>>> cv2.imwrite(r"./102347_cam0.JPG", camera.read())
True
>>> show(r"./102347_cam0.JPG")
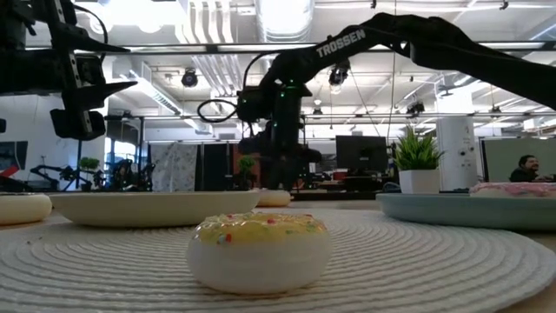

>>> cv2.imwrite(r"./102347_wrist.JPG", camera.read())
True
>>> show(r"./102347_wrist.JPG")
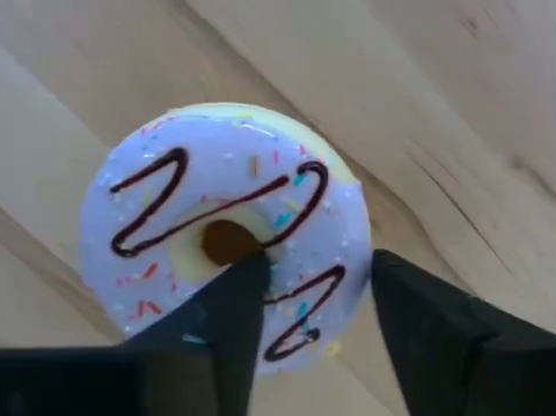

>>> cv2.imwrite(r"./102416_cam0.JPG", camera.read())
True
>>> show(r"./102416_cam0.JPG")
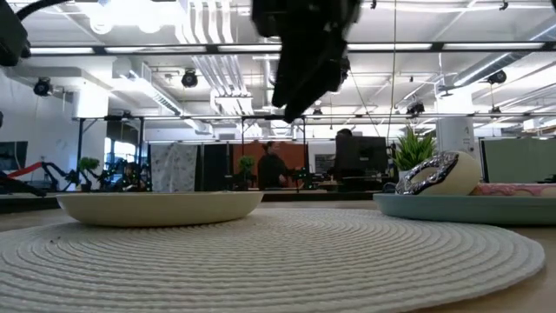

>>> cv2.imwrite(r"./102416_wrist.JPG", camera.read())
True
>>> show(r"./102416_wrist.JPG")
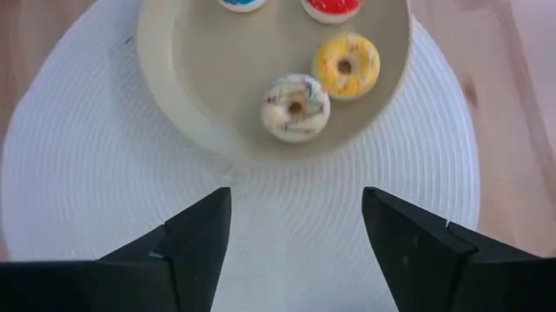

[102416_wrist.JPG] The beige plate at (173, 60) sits 22.0 cm from the camera.
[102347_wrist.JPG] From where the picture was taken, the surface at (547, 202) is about 12.1 cm away.
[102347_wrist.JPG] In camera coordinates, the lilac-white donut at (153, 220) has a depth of 10.1 cm.
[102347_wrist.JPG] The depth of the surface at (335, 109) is 11.8 cm.
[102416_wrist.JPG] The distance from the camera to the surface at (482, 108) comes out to 21.9 cm.
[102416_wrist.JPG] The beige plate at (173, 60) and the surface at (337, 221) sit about 17.7 cm from each other.
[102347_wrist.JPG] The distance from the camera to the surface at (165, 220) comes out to 10.1 cm.
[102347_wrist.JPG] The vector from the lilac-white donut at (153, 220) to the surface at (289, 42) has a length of 6.6 cm.
